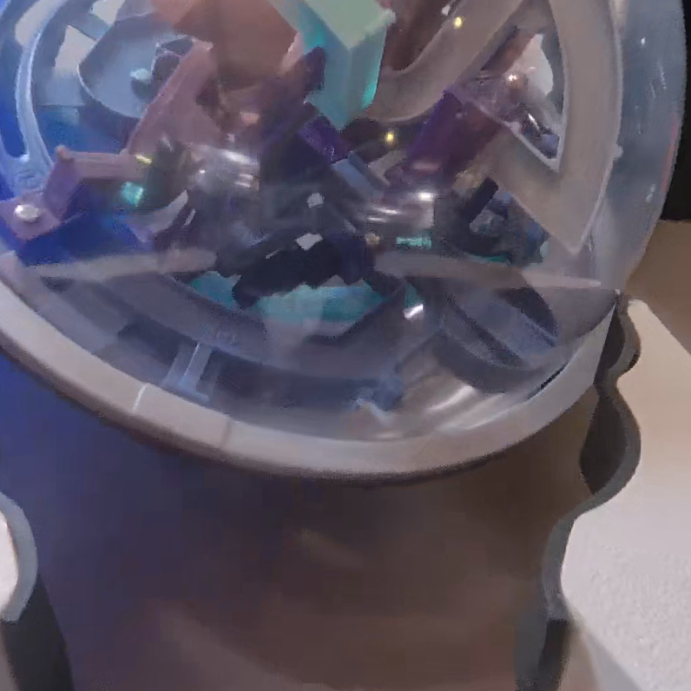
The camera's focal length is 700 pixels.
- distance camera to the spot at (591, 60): 12 centimetres
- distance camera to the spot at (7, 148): 10 centimetres
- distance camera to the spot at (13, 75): 10 centimetres
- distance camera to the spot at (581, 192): 12 centimetres
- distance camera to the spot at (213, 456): 10 centimetres
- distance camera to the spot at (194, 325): 10 centimetres
